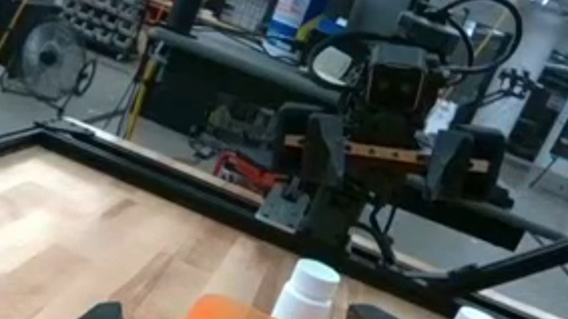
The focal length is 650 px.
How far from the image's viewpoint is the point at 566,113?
176.28 inches

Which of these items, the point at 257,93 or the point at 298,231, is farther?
the point at 257,93

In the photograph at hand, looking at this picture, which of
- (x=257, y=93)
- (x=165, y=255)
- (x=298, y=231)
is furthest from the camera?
(x=257, y=93)

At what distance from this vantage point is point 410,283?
2.334 feet

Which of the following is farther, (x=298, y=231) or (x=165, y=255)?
(x=298, y=231)

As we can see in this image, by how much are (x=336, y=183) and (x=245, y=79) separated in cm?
49.7

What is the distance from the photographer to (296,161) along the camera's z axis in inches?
24.03

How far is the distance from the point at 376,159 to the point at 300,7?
101.1 cm

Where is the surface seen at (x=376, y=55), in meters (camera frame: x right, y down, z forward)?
(0.075, -0.087, 0.582)

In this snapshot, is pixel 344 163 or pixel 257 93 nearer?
pixel 344 163

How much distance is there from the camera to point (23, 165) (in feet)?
2.175

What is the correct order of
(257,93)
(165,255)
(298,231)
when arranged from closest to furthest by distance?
(165,255)
(298,231)
(257,93)

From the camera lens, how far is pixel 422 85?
0.581 m

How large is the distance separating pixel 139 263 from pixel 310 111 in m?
0.201

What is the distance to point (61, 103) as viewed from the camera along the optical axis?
3.430m

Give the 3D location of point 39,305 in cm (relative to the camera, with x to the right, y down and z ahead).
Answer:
(-17.1, 10.2, 42.8)

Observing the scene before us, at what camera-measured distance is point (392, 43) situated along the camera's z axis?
61.3 cm

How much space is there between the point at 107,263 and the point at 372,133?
256 mm

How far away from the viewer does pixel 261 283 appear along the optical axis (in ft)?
1.993

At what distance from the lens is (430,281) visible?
72.4 cm

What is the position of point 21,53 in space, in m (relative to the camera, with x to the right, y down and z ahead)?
(-1.415, -0.579, 3.385)

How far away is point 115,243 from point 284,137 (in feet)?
0.589

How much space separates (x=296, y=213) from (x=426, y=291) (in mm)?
163
